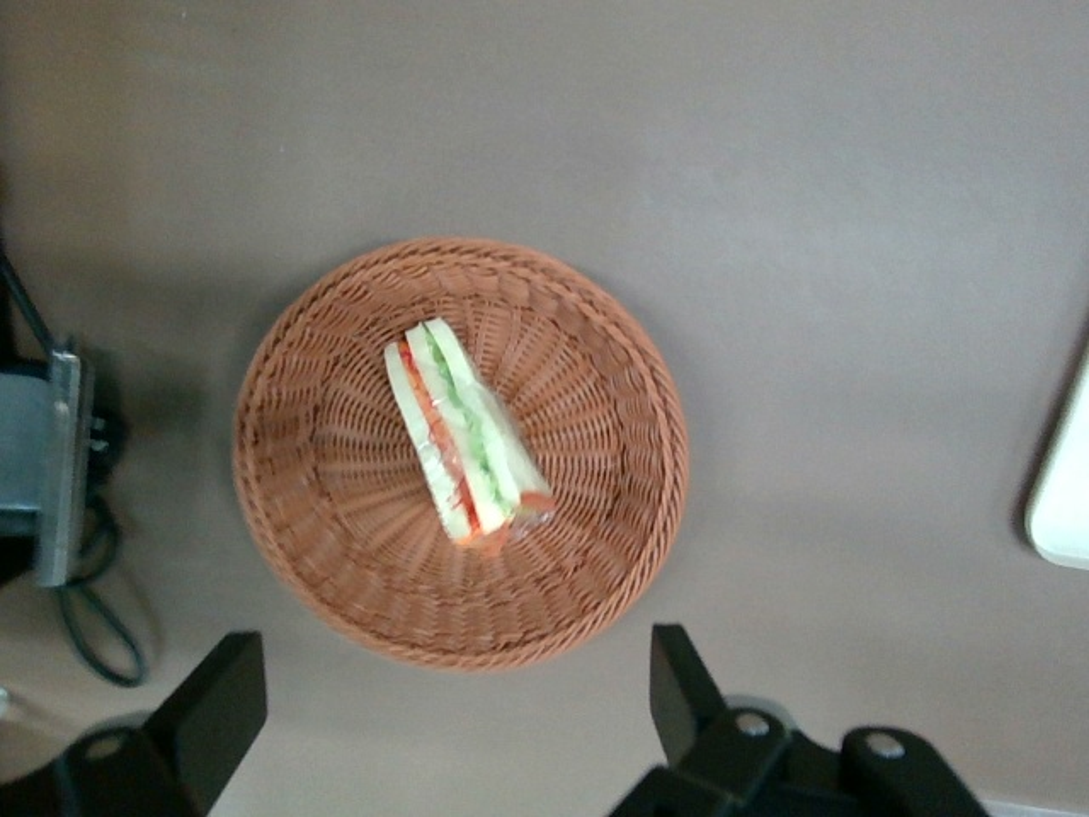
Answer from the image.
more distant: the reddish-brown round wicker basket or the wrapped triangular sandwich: The reddish-brown round wicker basket
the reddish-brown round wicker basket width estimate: 29.0 cm
